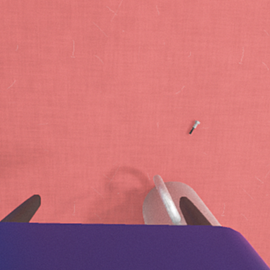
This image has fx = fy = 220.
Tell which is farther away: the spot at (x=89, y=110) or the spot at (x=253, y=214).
The spot at (x=253, y=214).
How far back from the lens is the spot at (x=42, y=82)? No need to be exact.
11 inches.
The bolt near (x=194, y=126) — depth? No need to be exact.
12 inches.
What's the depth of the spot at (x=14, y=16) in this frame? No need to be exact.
10 inches.
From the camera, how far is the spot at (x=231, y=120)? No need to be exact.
12 inches.
